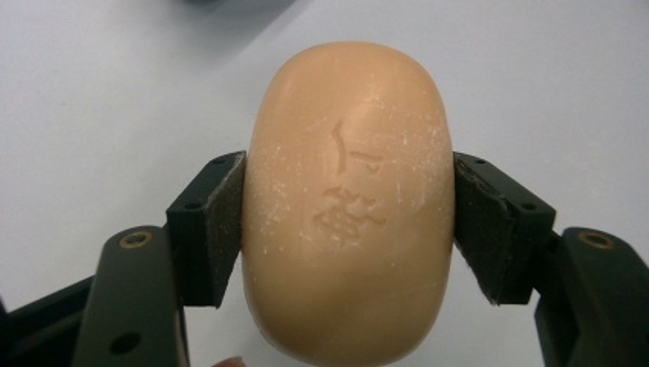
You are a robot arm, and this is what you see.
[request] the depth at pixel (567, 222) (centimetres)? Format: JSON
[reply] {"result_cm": 18.3}
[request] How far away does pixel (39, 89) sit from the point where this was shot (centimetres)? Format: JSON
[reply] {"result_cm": 18.9}
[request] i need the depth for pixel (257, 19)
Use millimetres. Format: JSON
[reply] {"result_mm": 205}
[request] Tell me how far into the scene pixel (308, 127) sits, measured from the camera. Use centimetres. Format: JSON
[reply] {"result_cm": 7.9}
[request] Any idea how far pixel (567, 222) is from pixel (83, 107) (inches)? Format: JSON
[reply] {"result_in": 11.0}
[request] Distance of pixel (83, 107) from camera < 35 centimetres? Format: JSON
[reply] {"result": true}
